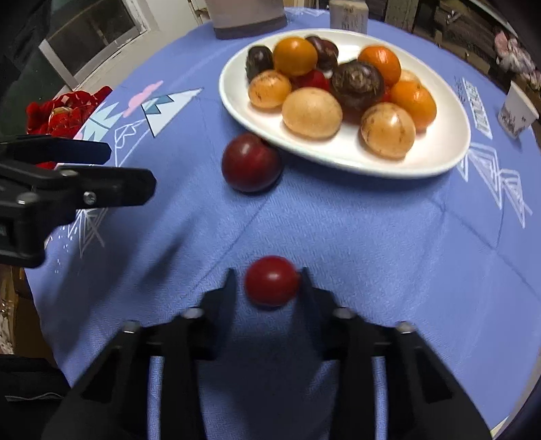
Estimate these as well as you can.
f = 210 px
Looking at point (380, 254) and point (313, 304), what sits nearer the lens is point (313, 304).
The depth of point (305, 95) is 0.13 m.
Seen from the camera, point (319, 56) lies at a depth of 0.14 m.
